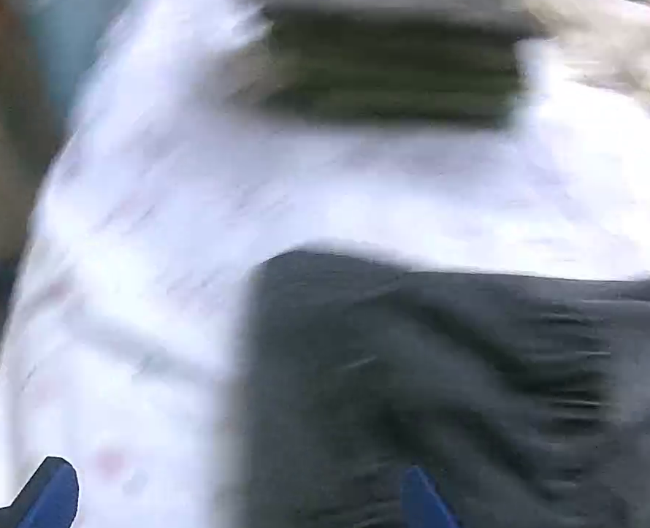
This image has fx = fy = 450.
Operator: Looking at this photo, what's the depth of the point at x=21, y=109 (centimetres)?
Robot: About 32.5 centimetres from the camera.
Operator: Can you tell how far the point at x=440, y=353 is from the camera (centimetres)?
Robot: Its depth is about 24.8 centimetres.
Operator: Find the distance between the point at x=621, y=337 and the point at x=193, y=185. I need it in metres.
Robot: Best guess: 0.358 metres.
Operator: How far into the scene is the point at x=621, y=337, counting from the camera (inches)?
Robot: Roughly 10.9 inches from the viewpoint.
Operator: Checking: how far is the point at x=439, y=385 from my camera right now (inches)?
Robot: Close to 9.3 inches.
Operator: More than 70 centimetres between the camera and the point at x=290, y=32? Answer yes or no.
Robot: No.
